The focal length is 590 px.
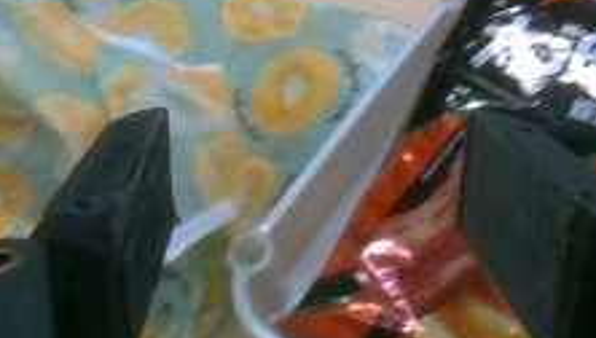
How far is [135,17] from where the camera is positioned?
322 millimetres

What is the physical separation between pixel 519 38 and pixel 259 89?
137 mm

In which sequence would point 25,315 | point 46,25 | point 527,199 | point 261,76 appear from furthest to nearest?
point 261,76
point 46,25
point 527,199
point 25,315

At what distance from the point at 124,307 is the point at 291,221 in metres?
0.155

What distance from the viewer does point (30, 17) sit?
227 mm

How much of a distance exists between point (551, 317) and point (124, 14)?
0.299m

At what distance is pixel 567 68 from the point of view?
188 millimetres

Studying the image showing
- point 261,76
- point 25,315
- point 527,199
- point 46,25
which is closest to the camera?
point 25,315

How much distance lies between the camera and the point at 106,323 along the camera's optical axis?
0.236 ft

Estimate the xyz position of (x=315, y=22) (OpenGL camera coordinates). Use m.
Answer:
(0.009, 0.078, -0.305)

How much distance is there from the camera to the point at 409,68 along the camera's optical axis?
26.8cm

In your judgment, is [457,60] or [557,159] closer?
[557,159]

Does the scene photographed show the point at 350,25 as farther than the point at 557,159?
Yes

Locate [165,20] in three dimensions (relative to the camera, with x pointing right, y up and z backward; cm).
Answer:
(-7.5, 8.4, -32.0)

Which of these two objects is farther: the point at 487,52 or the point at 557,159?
the point at 487,52

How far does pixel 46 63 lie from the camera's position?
0.703ft

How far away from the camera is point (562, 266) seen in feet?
0.245

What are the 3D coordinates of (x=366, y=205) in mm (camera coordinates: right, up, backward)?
(23, -12, -202)

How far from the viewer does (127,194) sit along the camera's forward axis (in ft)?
0.245

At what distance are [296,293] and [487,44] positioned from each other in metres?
0.120

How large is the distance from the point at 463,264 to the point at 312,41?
15.8 centimetres

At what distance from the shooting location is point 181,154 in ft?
0.637

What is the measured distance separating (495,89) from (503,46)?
16 millimetres
